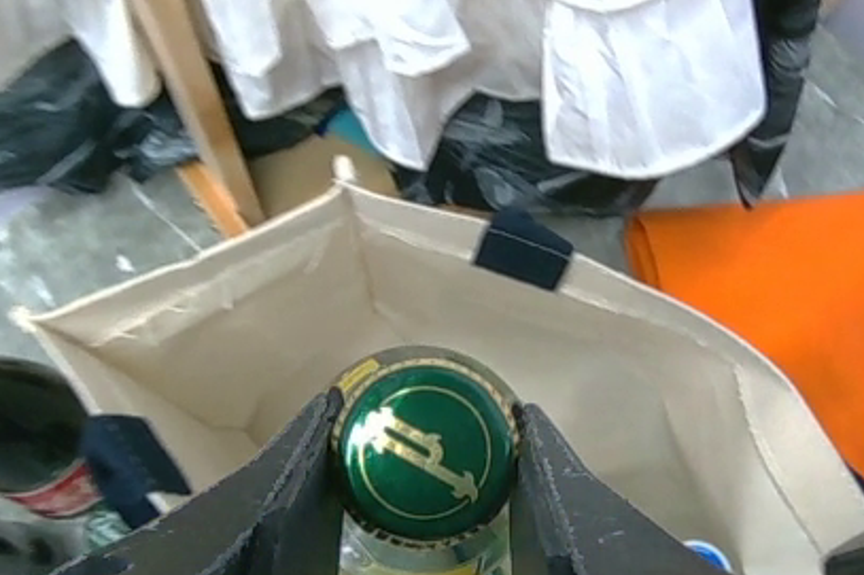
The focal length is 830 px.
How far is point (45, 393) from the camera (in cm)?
36.5
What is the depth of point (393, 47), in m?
0.365
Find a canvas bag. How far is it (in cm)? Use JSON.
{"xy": [209, 346], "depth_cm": 41.3}
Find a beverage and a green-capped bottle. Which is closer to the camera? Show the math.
Beverage: at (7, 419), depth ≈ 34.5 cm
Green-capped bottle: at (425, 436), depth ≈ 12.2 cm
Comparison: 12.2 < 34.5
Closer: green-capped bottle
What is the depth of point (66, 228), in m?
0.625
